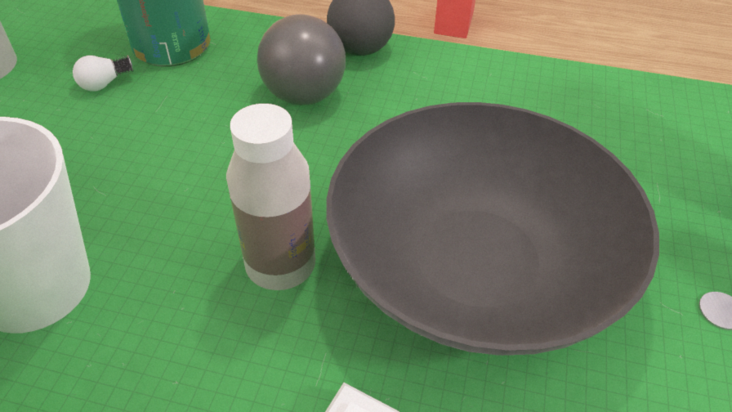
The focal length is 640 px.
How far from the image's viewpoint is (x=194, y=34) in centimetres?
52.0

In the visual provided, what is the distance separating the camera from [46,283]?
33.8 cm

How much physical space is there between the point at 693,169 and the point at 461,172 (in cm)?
17.1

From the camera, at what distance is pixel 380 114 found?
19.44 inches

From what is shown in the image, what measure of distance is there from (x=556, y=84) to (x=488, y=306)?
0.234 metres

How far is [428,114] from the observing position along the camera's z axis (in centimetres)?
42.0

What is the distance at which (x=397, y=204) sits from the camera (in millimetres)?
414

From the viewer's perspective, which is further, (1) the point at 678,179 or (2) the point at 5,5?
(2) the point at 5,5

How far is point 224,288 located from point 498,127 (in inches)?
8.11

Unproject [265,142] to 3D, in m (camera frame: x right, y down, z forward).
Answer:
(-0.048, -0.030, 0.305)

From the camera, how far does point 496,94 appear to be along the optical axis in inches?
20.17

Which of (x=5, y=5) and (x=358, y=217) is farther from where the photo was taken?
(x=5, y=5)

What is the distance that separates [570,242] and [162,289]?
251 millimetres

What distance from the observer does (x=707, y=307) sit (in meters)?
0.375

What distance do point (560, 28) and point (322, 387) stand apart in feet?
6.773

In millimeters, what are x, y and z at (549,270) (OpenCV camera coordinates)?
(111, 39, 389)

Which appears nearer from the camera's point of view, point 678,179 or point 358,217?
point 358,217

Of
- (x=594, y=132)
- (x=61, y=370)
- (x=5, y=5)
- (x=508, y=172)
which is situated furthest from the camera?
(x=5, y=5)

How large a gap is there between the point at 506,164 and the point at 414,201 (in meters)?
0.068

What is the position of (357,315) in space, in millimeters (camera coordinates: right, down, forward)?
(-5, 63, 371)

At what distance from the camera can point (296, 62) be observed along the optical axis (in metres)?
0.451

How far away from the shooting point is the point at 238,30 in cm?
56.9

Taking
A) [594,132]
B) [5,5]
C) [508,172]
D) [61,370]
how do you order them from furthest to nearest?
[5,5]
[594,132]
[508,172]
[61,370]
